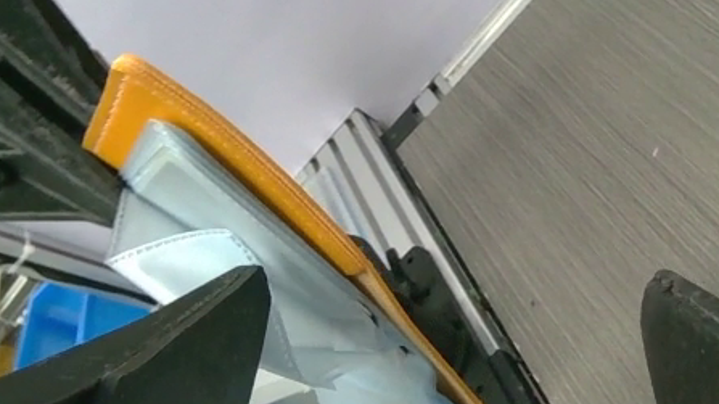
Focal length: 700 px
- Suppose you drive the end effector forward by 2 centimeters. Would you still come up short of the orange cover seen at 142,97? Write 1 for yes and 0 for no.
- 1
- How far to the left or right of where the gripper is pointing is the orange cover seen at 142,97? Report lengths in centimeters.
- 7 centimeters left
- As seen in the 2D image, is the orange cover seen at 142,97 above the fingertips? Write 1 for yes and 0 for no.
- 1
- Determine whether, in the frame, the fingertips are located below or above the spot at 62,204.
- below
